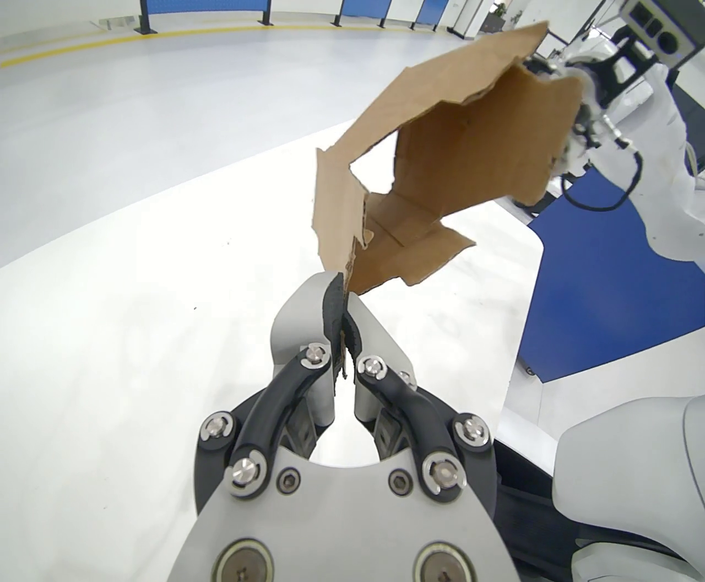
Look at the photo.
Operator: Is the surface at (175, 310) in front of the surface at (573, 217), as seen from the camera?
Robot: Yep
Operator: What's the z-distance of the surface at (613, 332) from the camera? Reply in plain English.
Robot: Looking through the camera, the surface at (613, 332) is about 925 millimeters away.
Operator: How far away from the viewer does the surface at (330, 46) sit? Reply in plain English.
Robot: Seen from the camera, the surface at (330, 46) lies at a depth of 3007 millimeters.
Operator: What distance separates the surface at (243, 163) from the camera? Reply in plain English.
Robot: The surface at (243, 163) is at a depth of 474 millimeters.
Operator: In this image, is the surface at (113, 219) over 160 millimeters away from the camera?
Robot: Yep
